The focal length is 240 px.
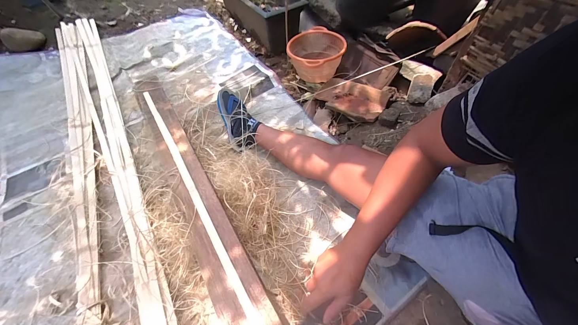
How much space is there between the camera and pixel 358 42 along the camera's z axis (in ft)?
3.482

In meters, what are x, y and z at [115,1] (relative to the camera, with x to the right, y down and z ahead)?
(-1.027, -0.952, 1.438)

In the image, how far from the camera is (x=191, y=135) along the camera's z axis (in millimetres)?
922

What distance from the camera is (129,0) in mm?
1446

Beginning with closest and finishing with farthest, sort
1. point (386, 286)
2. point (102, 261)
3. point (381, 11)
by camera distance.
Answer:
1. point (386, 286)
2. point (102, 261)
3. point (381, 11)

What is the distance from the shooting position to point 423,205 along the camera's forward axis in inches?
19.46

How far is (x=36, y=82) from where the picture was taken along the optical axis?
1.124 metres

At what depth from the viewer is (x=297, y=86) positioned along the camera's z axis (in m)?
1.113

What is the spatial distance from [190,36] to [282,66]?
0.536 metres

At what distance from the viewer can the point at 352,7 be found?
3.640 feet

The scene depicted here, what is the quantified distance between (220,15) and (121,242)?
1.296m

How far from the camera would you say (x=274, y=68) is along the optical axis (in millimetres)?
1183

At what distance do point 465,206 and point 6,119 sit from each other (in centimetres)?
166.7

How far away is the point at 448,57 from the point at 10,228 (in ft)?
5.201

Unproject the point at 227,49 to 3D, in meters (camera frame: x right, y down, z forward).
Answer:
(-0.318, -0.582, 1.247)

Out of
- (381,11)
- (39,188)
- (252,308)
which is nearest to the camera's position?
(252,308)

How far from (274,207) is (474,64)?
2.481 feet

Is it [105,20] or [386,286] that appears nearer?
[386,286]

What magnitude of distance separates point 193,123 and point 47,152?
0.600m

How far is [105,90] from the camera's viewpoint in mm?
1109

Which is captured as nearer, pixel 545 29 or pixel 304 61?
pixel 545 29

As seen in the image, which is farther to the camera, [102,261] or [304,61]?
[304,61]

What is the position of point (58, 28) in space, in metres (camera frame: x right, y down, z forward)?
(-1.170, -0.682, 1.232)
